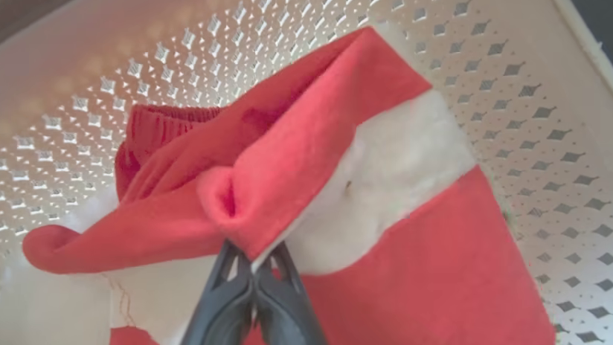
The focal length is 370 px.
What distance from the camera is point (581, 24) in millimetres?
155

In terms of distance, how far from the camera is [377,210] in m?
0.130

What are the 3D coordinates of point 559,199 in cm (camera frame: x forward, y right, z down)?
(19.9, 12.9, 1.4)

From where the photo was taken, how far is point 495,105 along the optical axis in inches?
7.88

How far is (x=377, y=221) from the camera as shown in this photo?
129mm

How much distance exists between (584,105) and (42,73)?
0.213 metres

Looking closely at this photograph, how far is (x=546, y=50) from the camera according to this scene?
169mm

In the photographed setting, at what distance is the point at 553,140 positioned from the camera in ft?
0.617

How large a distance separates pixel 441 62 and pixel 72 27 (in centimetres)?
17.5

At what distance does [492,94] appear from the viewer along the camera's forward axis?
0.198 meters

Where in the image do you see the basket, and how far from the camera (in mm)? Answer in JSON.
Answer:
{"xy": [15, 82], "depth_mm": 100}

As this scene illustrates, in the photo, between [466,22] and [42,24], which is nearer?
[42,24]

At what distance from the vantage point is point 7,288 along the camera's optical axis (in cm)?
13.6

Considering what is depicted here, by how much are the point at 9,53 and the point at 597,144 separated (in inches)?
8.97

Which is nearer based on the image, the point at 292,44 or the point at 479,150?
the point at 292,44

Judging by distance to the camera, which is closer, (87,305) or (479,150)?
(87,305)

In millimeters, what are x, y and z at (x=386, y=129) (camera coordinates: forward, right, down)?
(135, 28, -15)

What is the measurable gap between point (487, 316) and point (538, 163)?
10.4 cm
